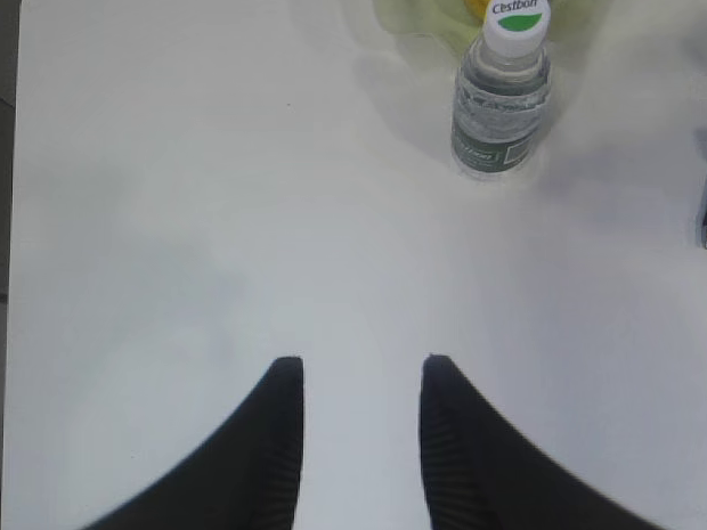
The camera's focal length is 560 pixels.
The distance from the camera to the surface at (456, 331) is 423 mm.
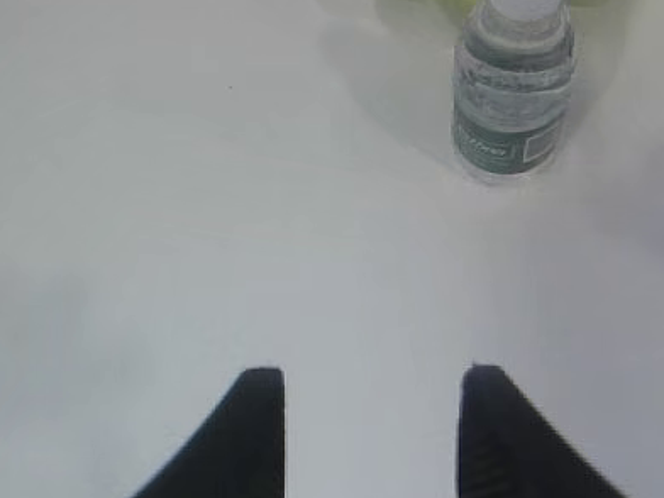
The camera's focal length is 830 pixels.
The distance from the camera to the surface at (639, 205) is 467 mm.
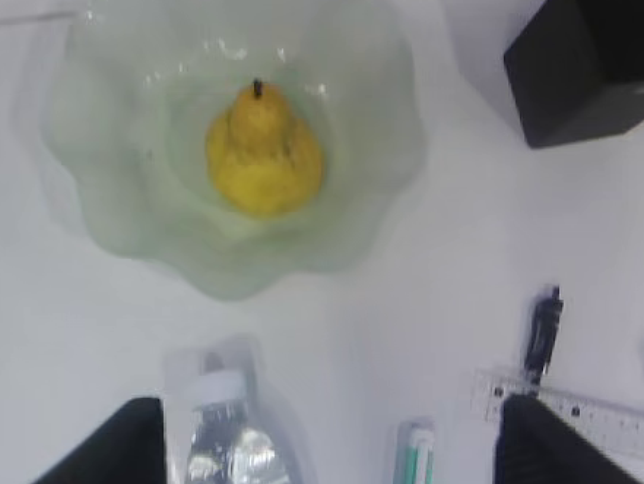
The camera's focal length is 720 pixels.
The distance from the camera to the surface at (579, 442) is 100 mm.
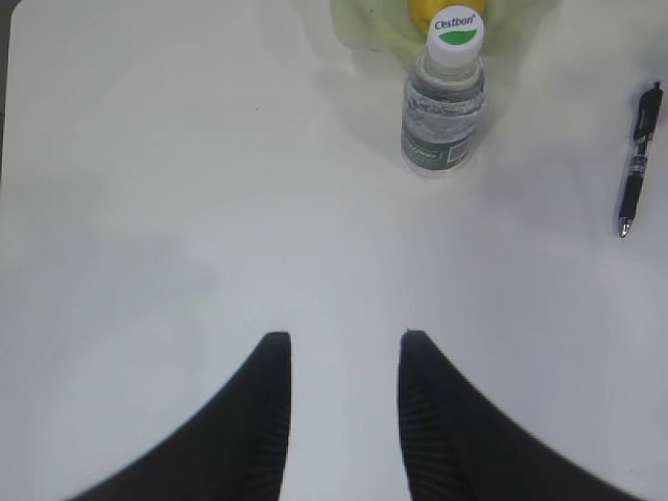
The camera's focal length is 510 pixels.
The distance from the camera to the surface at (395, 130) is 476 mm.
